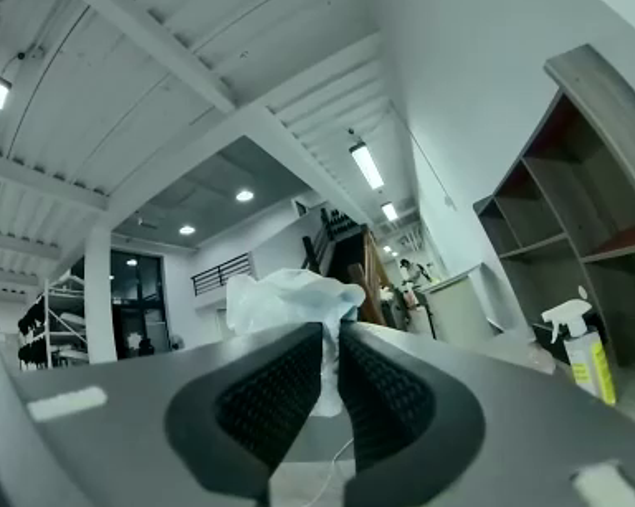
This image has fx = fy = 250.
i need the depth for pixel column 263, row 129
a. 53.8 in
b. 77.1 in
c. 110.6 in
b. 77.1 in
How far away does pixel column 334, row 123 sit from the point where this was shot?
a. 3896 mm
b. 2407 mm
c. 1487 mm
b. 2407 mm
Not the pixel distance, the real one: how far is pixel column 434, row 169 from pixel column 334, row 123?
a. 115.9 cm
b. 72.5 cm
a. 115.9 cm
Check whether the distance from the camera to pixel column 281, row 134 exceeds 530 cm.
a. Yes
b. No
b. No
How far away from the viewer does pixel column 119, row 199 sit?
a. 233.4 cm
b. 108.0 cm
a. 233.4 cm
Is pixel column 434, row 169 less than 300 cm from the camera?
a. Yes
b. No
a. Yes
